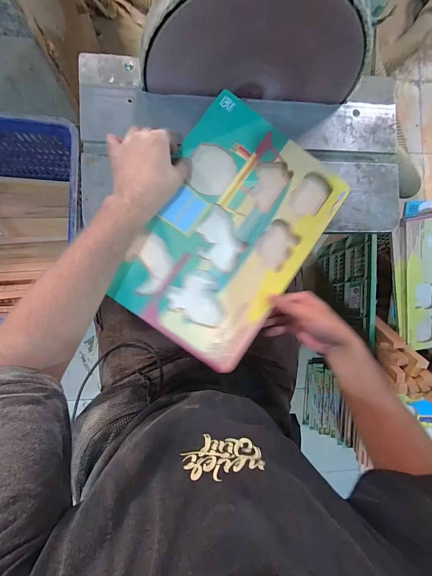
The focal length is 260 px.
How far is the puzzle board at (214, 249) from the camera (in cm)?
38.8
